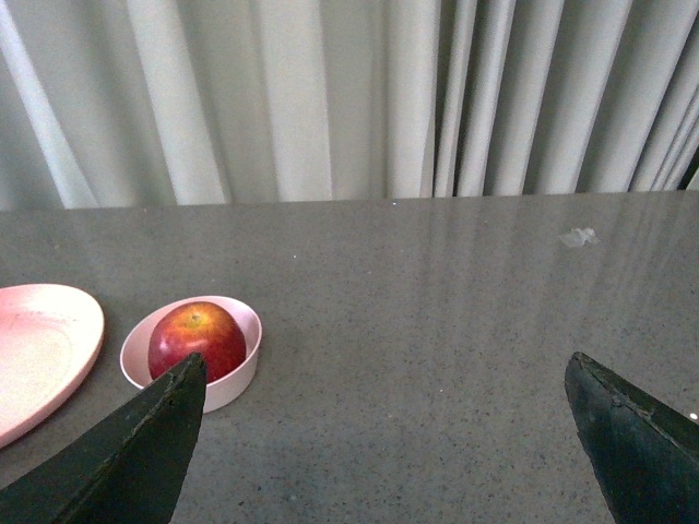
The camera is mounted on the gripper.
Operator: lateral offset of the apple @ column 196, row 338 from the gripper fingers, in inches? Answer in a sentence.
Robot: Lining my fingers up with the apple @ column 196, row 338 takes a sideways move of 5.1 in left.
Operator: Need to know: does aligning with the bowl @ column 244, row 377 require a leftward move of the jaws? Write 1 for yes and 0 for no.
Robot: 1
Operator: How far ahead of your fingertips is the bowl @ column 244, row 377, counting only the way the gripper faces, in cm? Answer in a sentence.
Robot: The approach depth from the fingertips to the bowl @ column 244, row 377 is about 19.6 cm.
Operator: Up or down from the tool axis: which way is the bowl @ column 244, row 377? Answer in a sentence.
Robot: In the tool frame, pointing straight at the bowl @ column 244, row 377 requires the gripper to move down.
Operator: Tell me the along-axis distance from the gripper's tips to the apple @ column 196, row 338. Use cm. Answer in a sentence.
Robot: The gripper's remaining advance to be level with the apple @ column 196, row 338 is 19.2 cm.
